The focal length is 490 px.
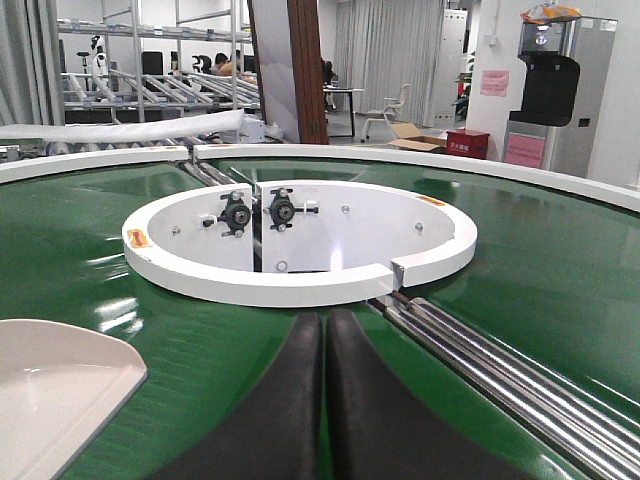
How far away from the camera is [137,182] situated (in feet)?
4.282

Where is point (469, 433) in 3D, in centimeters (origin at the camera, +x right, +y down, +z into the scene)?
(13.7, 19.4, 45.8)

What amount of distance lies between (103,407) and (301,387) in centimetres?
45.8

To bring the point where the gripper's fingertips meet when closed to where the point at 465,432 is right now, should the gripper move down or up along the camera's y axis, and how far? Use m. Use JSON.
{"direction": "down", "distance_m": 0.164}

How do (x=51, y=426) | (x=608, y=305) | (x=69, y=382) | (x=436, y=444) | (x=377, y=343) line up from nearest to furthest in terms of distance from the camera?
(x=436, y=444) < (x=51, y=426) < (x=69, y=382) < (x=377, y=343) < (x=608, y=305)

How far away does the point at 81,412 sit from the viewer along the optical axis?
464 millimetres

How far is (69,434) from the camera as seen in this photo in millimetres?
435

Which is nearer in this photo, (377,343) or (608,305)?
(377,343)

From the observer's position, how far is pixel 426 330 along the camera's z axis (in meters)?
0.632

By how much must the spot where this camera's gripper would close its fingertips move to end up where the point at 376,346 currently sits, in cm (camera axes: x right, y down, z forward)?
(6.7, 11.9, 47.2)

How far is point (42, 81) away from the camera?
2.429 metres

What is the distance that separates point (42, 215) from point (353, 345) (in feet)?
3.554

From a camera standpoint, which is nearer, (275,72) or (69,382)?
(69,382)

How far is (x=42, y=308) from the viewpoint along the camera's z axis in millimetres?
652

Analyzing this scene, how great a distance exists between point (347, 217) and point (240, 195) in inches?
10.37

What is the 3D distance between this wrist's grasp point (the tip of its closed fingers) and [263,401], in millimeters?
42

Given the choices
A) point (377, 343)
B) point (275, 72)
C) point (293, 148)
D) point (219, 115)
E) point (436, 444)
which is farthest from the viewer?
point (275, 72)

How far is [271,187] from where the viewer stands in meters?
1.169

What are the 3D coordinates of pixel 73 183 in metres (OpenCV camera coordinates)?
(-0.627, -0.099, 1.268)

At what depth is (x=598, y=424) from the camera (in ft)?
1.562

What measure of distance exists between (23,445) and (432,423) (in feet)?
1.534

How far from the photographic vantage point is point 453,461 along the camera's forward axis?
0.203 feet

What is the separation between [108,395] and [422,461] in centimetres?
49.7

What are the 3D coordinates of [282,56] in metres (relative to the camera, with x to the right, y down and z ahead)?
(-0.162, -0.719, 2.148)

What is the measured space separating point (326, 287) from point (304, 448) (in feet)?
1.958

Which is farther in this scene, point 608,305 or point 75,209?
point 75,209

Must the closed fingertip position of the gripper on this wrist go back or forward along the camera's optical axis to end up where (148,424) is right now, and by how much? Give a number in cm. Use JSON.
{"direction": "forward", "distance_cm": 33.4}
